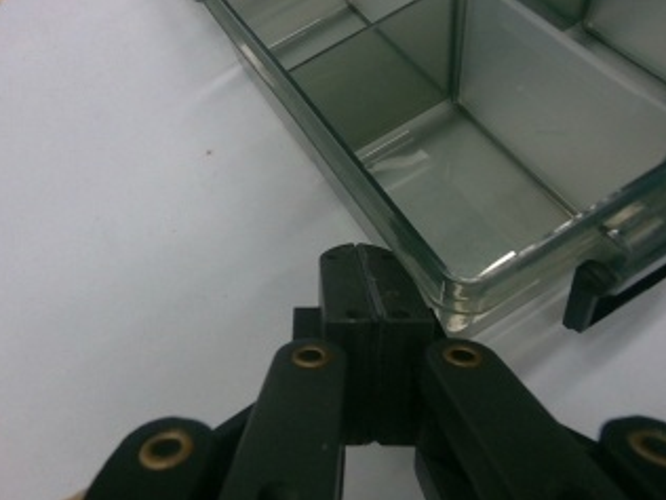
A string stretched from pixel column 544, row 222 to pixel column 287, row 321 would measure 3in.
From the lens, pixel column 216, row 45 is about 7in away.
Looking through the camera, pixel column 523, row 338 is about 4in away.
Between pixel column 140, row 235 and pixel column 544, row 222, the more distant from the lens is pixel column 140, row 235.
